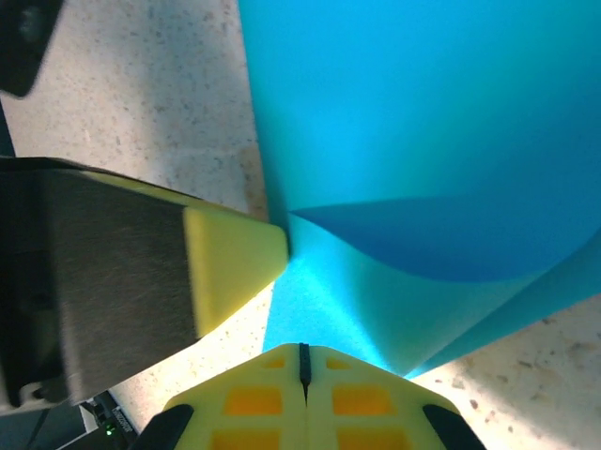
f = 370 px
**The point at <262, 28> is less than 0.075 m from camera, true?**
No.

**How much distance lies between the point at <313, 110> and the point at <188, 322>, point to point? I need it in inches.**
About 2.6 in.

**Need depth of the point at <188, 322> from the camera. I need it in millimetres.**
About 95 mm.

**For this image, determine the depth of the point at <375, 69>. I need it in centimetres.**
About 8.7 cm.

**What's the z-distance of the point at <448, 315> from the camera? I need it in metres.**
About 0.088 m.

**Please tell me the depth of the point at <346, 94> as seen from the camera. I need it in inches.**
About 3.7 in.

